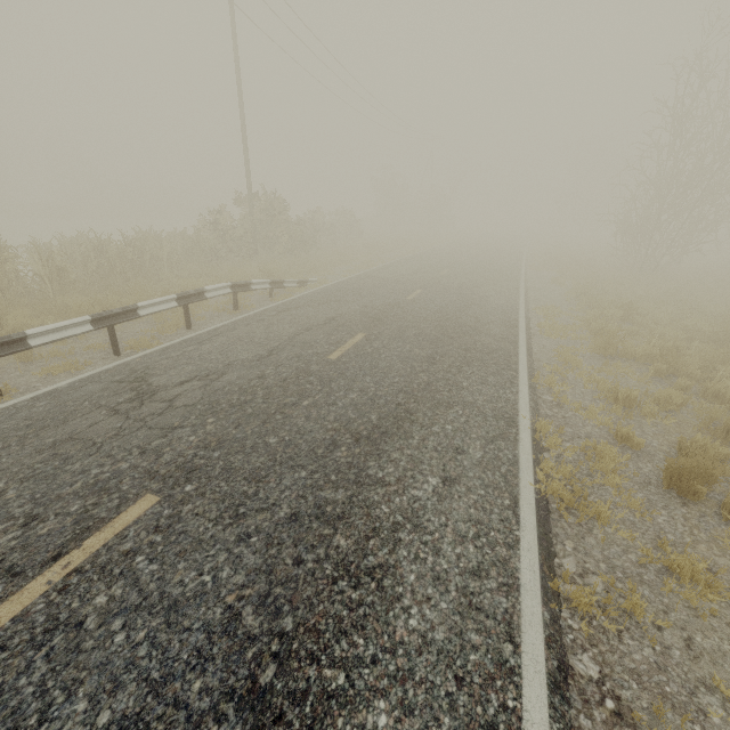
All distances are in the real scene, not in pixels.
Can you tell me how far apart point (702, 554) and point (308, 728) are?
4100 mm

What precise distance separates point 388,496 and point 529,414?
3.16 m

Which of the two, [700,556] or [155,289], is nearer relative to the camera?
[700,556]

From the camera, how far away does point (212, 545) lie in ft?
10.6

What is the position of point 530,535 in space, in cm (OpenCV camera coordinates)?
(167, 171, 366)

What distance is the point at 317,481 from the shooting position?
13.3 feet

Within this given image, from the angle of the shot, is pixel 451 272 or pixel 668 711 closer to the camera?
pixel 668 711

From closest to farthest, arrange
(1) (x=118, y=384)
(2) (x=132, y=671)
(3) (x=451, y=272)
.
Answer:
(2) (x=132, y=671), (1) (x=118, y=384), (3) (x=451, y=272)

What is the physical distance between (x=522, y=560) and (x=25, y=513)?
4711mm

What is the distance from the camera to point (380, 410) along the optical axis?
18.3ft

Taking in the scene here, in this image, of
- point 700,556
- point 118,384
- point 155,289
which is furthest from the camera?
point 155,289

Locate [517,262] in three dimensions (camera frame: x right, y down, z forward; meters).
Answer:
(9.80, -6.57, 23.48)

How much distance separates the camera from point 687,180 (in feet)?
58.8

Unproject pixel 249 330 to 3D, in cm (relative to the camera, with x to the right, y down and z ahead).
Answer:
(-280, -84, 883)

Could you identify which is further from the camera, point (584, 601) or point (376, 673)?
point (584, 601)

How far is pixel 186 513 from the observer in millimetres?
3551

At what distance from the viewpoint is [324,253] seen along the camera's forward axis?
22281mm

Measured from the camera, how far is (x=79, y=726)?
6.93 feet

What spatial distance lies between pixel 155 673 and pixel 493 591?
2.55 meters

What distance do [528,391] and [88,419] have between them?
22.9 ft

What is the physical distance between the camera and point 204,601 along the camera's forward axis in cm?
280

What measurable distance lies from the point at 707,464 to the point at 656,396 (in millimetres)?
2962

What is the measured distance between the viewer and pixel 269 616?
8.98 ft
